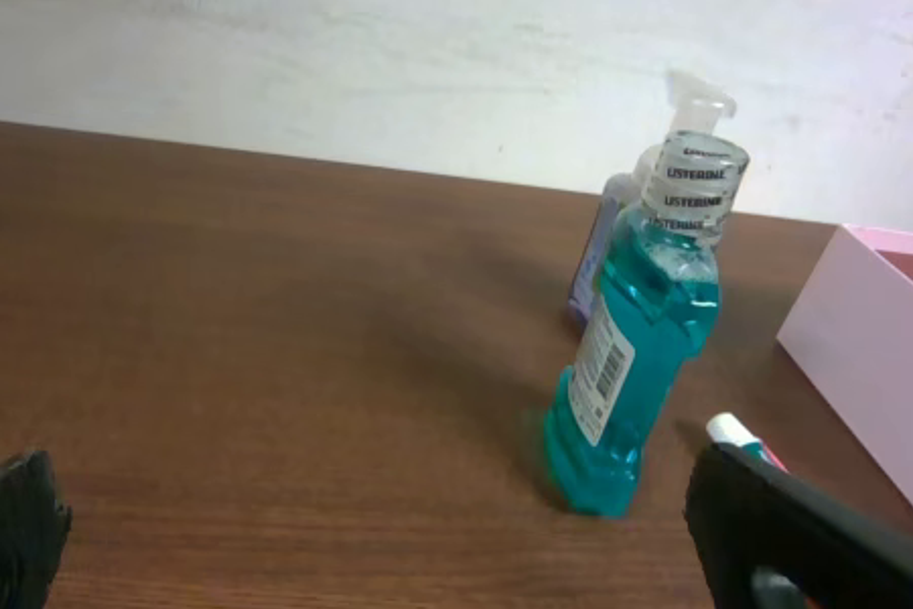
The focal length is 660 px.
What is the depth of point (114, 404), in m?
0.324
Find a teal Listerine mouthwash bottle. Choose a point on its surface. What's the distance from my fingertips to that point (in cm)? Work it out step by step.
Where the fingertips would meet: pixel (376, 482), depth ~ 9.5 cm
Teal Listerine mouthwash bottle: pixel (650, 327), depth ~ 26.4 cm
Ahead = object depth - fingertip depth = 26.4 - 9.5 = 16.9 cm
Right of the fingertips ~ 10.8 cm
Down from the fingertips ~ -0.2 cm
Straight-line distance = sqrt(ahead**2 + right**2 + down**2) = sqrt(16.9**2 + 10.8**2 + (-0.2)**2) = 20.1 cm
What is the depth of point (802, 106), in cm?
60.0
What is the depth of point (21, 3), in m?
0.557
